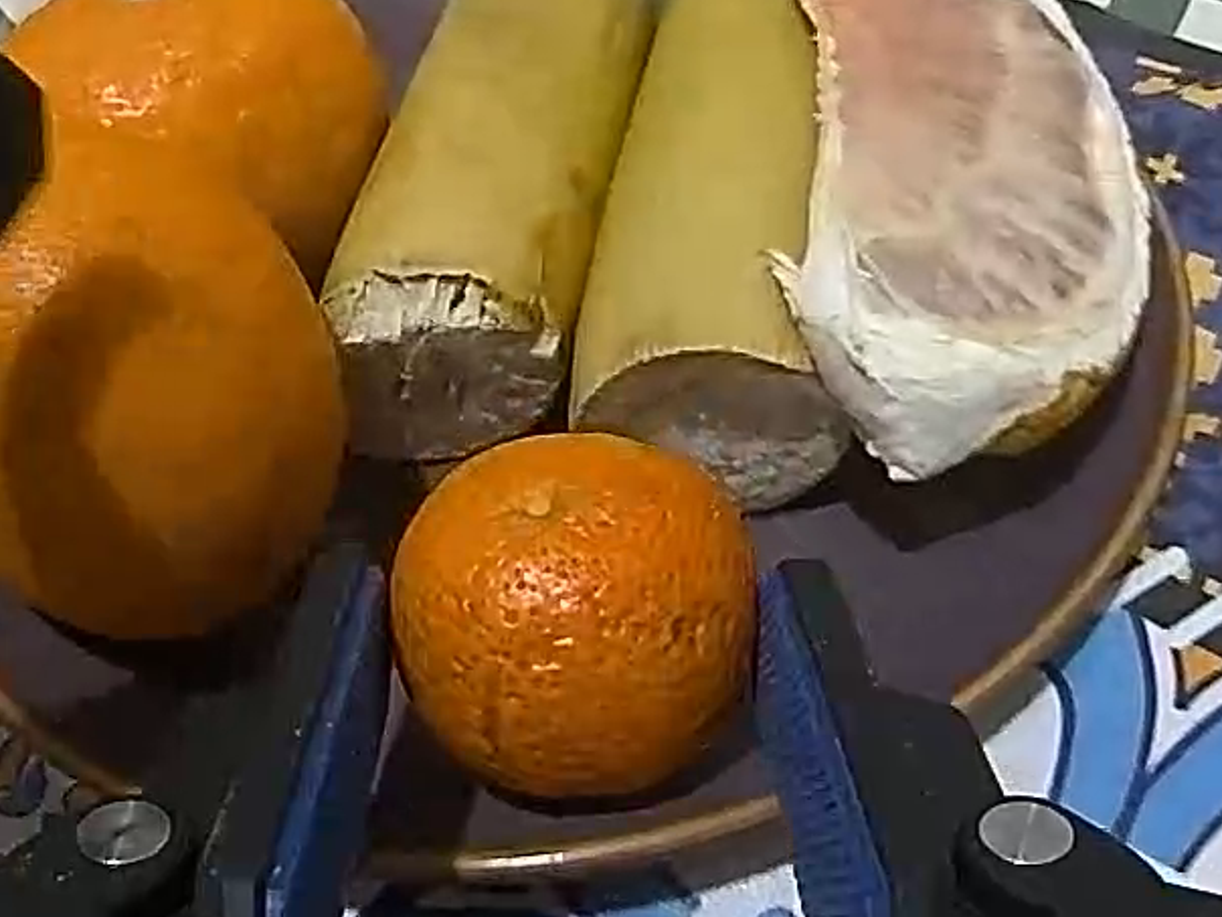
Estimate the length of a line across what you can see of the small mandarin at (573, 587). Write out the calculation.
Actual size ~ 3.5 cm
Endpoints: (573, 432), (573, 802)
Apparent size = 802 - 432 = 370 px
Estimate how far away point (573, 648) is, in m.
0.106
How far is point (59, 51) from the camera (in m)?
0.175
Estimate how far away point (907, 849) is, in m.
0.074
